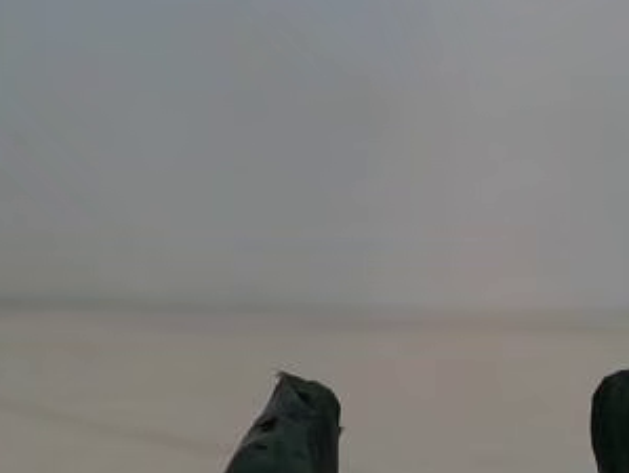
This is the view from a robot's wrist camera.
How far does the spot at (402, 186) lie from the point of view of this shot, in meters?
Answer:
0.861 m.
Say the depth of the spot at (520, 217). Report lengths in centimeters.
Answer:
I'd estimate 87.6 cm.
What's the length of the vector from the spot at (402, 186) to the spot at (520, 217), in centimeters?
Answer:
I get 12.8 cm.
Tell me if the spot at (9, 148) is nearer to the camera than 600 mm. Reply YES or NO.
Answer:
NO
